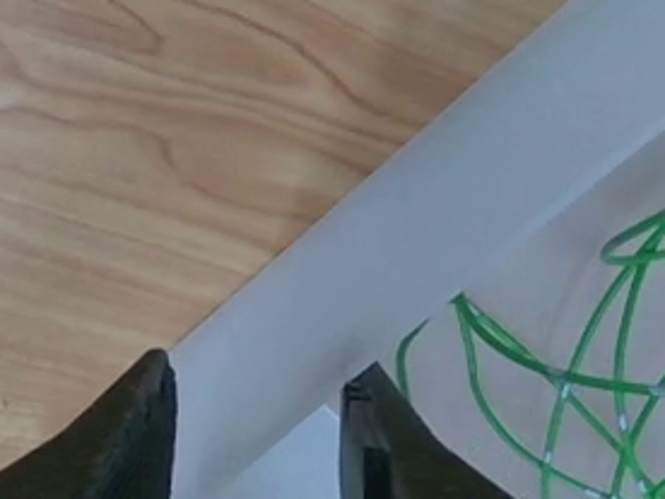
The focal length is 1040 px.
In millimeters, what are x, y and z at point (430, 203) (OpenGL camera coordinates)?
(15, 7, -159)

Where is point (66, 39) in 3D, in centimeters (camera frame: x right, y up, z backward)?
(-4.4, 3.5, -17.0)

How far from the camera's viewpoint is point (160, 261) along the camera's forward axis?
18.8cm

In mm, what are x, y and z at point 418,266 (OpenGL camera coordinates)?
(12, -2, -148)

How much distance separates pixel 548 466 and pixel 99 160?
0.345 feet

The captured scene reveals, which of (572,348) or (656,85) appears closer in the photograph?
(656,85)

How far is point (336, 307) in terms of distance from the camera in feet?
0.517

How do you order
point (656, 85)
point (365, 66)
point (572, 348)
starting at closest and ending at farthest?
point (656, 85) → point (365, 66) → point (572, 348)

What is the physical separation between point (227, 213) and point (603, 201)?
0.218 feet

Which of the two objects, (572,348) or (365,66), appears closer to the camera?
(365,66)

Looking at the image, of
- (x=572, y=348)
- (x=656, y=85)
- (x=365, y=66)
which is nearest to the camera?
(x=656, y=85)

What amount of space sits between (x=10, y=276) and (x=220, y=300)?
0.038 metres

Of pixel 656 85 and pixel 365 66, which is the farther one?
pixel 365 66

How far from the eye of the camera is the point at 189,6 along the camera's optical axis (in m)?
0.168

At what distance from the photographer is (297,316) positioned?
0.164 m

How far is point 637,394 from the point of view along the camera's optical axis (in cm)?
20.0

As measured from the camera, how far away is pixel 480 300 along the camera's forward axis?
0.627 ft

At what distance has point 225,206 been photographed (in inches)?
7.22

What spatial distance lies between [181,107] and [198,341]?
43 mm

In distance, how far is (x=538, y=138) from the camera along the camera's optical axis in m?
0.147

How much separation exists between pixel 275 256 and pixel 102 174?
1.34 inches

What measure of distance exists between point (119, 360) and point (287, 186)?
0.048 meters

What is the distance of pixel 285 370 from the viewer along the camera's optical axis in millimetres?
155
